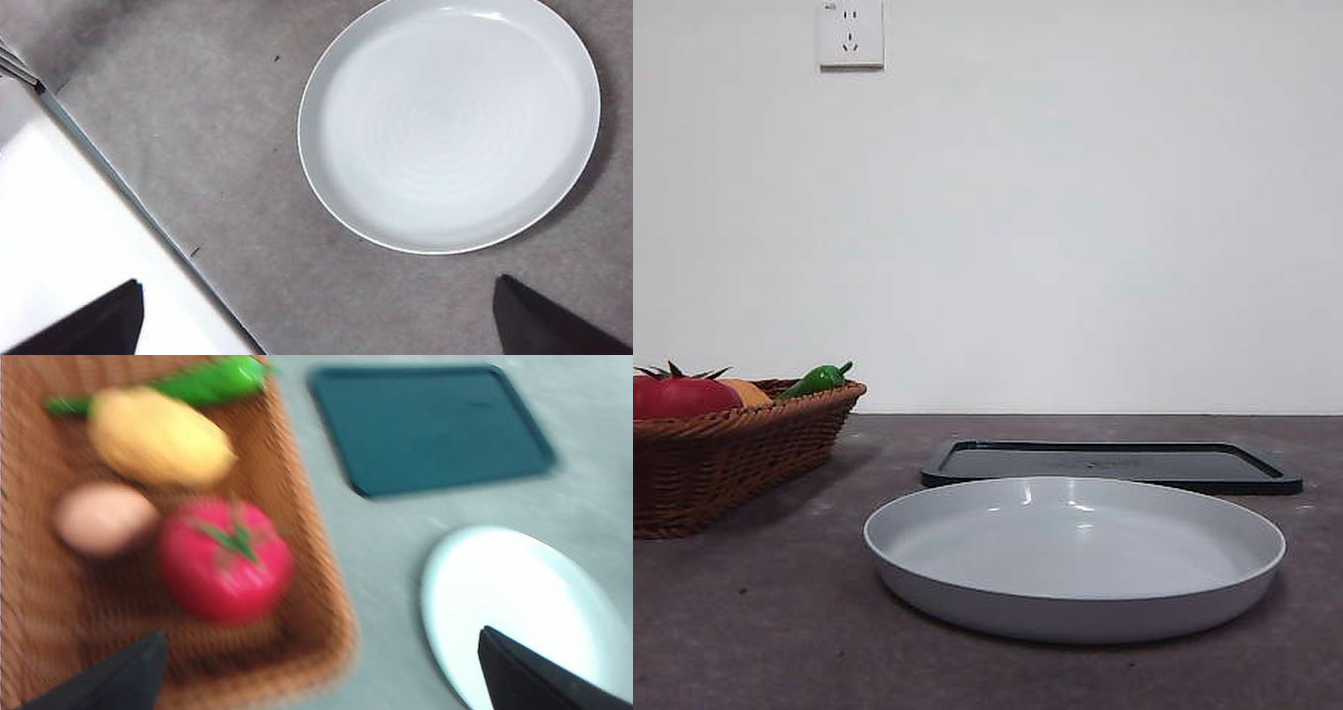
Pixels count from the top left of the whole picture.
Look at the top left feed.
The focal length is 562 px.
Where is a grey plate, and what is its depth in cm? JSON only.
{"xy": [449, 118], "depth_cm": 36.4}
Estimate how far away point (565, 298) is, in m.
0.307
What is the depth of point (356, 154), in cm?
37.8
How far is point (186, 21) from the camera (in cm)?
48.7
